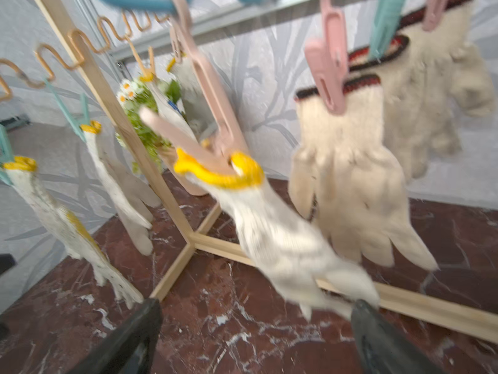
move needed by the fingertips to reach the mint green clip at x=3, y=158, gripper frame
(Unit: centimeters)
Left by 26.7 cm, then up by 1.2 cm, then forward by 14.9 cm.
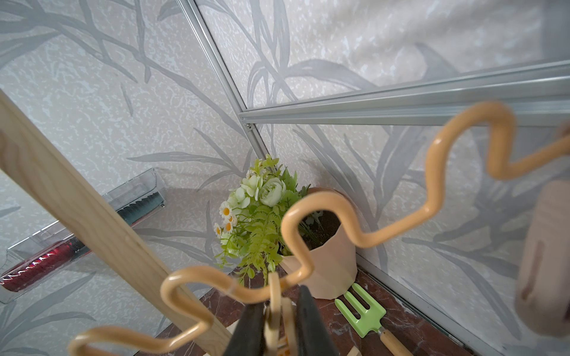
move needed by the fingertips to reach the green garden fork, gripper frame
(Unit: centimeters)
Right by 17.2 cm, then down by 32.5 cm, then forward by 17.2 cm.
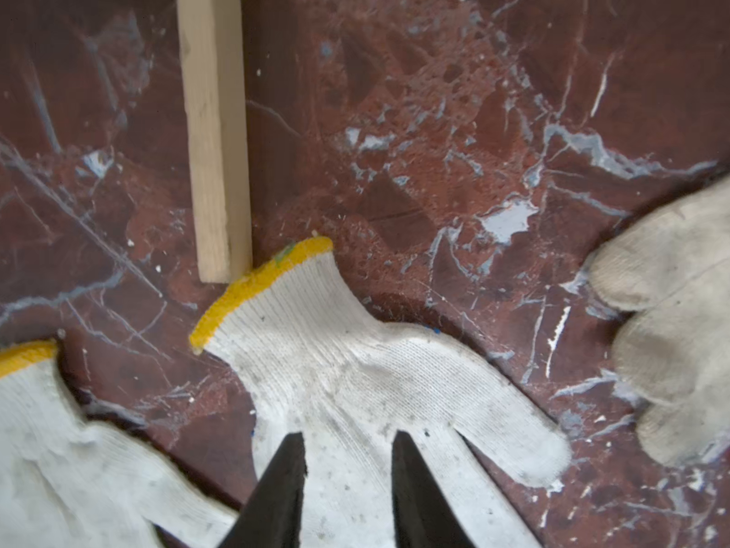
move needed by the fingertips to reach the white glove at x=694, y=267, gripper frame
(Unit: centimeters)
Right by 13.5 cm, then up by 3.6 cm, then forward by 4.5 cm.
